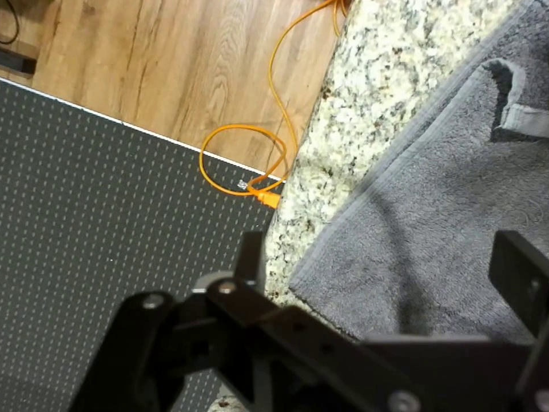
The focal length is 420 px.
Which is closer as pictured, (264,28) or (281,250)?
(281,250)

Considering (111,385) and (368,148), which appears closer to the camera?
(111,385)

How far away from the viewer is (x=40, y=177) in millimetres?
1273

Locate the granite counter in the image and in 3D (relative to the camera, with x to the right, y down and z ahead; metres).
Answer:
(369,85), at (0.075, -0.095, 0.326)

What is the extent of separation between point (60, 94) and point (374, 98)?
1127 mm

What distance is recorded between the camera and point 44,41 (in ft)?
3.866

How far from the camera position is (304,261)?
1.144ft

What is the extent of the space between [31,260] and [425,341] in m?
1.470

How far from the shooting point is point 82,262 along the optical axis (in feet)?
4.349

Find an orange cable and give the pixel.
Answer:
(243,128)

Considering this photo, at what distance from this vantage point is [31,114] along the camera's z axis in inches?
48.44

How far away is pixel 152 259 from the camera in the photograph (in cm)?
130.3

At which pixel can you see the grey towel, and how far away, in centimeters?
[449,199], 31.7 centimeters

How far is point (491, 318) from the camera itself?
329 millimetres

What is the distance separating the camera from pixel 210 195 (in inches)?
48.54

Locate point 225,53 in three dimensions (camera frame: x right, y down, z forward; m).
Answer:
(-0.131, -0.410, 1.139)

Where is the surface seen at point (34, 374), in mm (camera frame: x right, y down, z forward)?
(-781, 552, 1428)

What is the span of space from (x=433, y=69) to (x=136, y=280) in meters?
1.190

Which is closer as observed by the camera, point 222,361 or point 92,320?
point 222,361

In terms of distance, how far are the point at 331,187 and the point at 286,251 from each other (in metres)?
0.068
